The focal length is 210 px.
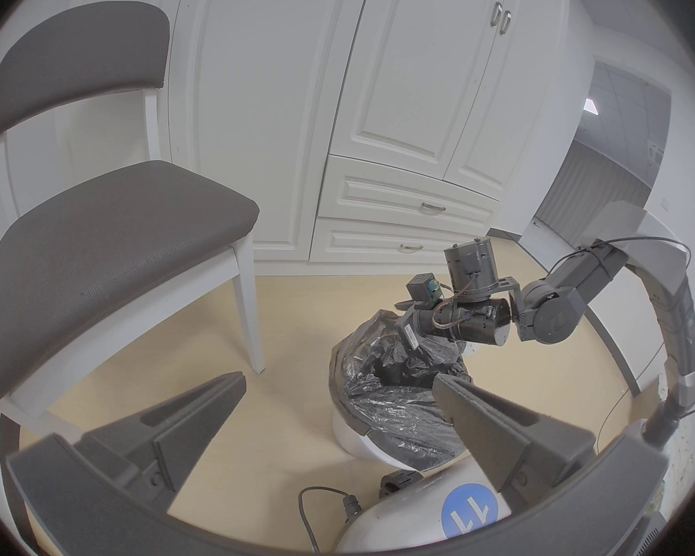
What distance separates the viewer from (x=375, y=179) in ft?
1.849

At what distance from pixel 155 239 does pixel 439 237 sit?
0.879m

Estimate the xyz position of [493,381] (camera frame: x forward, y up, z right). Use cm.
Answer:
(61.2, -37.3, 53.2)

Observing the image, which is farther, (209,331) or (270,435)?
(209,331)

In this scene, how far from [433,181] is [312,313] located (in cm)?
58.6

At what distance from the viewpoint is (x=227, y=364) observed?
1.528 ft

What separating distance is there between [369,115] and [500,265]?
148.8 centimetres

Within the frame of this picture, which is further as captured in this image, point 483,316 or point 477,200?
point 477,200

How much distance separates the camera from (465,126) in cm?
50.7

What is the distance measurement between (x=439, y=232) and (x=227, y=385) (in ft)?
2.832

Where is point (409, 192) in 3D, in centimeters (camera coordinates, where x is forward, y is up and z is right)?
(62.1, 27.2, 19.8)

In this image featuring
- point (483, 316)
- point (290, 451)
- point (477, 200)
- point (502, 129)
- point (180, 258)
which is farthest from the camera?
point (477, 200)

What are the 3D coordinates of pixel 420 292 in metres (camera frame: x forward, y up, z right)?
(0.283, -0.020, 0.103)

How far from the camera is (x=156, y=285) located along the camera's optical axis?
143 millimetres

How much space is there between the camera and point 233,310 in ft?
1.941

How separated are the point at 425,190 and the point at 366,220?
218mm

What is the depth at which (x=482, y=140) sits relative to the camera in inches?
21.64

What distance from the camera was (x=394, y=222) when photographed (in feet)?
2.276

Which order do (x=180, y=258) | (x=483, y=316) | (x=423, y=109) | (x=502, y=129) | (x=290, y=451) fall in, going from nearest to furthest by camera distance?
(x=180, y=258) < (x=483, y=316) < (x=290, y=451) < (x=423, y=109) < (x=502, y=129)

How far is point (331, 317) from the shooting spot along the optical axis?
0.674m

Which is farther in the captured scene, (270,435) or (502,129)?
(502,129)

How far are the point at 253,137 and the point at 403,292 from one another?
75.4 cm

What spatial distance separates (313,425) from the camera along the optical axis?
1.375 ft
